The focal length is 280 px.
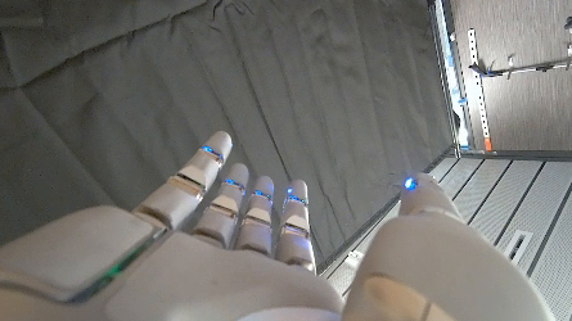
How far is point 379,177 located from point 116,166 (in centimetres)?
82.3

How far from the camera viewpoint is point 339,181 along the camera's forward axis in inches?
37.40

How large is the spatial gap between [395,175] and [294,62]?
573 millimetres

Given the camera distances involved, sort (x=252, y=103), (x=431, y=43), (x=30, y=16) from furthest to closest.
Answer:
(x=431, y=43)
(x=252, y=103)
(x=30, y=16)

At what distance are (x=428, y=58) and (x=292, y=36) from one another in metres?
0.671

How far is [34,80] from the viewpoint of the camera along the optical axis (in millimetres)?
519

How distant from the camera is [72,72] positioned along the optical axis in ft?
1.785

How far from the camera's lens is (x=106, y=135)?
1.930ft

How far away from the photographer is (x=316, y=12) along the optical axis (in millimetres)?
828

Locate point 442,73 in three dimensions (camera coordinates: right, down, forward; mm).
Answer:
(677, -341, 1201)

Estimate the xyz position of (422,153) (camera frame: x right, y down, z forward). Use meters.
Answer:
(0.573, -0.025, 1.154)

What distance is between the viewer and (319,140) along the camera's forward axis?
891mm

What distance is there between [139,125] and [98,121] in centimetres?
6.8

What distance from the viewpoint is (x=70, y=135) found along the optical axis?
0.558m

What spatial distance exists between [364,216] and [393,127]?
329 millimetres

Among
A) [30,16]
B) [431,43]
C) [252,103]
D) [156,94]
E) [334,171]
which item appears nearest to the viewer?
[30,16]

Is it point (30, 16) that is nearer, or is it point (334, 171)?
point (30, 16)

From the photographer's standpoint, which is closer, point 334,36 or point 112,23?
point 112,23

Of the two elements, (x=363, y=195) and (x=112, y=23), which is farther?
(x=363, y=195)

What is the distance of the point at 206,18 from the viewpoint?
65.2 cm

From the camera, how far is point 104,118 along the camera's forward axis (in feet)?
1.912

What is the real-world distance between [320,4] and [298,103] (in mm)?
262

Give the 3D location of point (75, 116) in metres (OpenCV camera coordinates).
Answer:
(-0.381, -0.072, 0.557)
